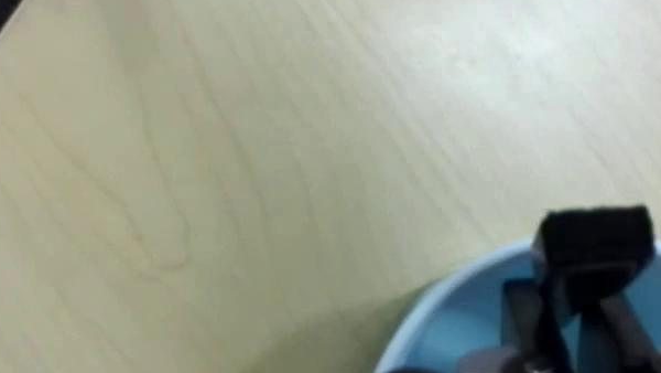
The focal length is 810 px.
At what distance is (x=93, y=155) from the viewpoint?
0.281 m

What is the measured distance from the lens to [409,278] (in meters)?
0.285

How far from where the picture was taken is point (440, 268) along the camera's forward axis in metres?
0.285

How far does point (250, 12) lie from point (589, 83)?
0.403ft

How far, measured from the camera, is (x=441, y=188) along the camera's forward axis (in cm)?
28.6

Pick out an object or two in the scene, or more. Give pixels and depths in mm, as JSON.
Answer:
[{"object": "marker", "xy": [596, 245], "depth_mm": 140}]

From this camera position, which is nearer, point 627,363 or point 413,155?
point 627,363

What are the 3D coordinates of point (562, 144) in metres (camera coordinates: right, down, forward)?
(0.084, -0.015, 0.288)

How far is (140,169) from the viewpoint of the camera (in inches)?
11.08

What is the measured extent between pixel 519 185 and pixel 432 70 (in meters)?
0.052

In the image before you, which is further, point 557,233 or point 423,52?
point 423,52

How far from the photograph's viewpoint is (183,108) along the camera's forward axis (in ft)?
0.930

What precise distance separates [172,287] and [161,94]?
0.065 m

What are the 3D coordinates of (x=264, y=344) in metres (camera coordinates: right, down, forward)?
(-0.022, 0.055, 0.281)

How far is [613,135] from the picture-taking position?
0.288 meters

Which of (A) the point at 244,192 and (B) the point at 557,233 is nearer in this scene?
(B) the point at 557,233

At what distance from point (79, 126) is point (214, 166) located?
4.5cm

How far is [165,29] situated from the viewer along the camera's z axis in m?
0.284
